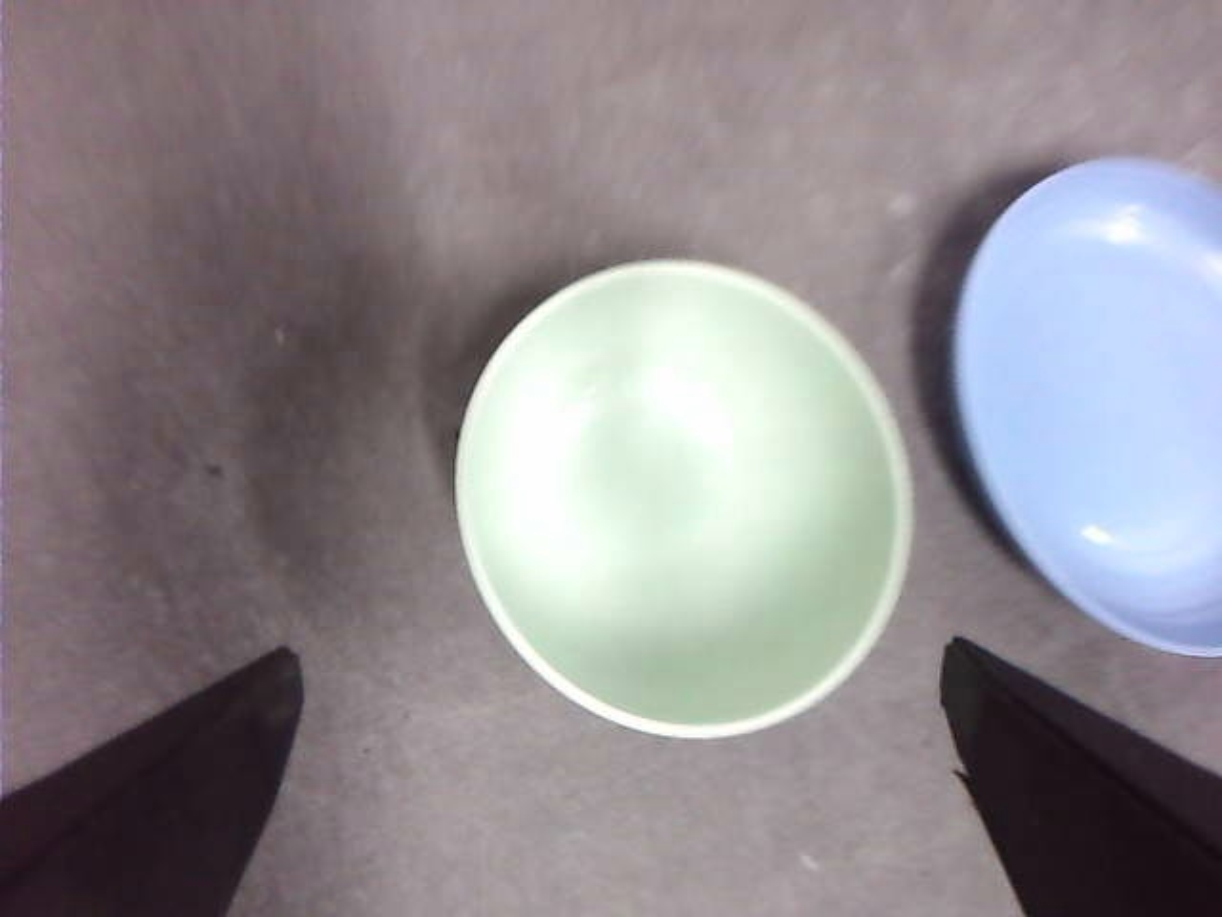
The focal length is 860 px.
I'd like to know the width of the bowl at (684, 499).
around 0.139 m
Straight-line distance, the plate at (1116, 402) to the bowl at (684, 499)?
around 0.190 m
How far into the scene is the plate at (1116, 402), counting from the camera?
around 0.354 m
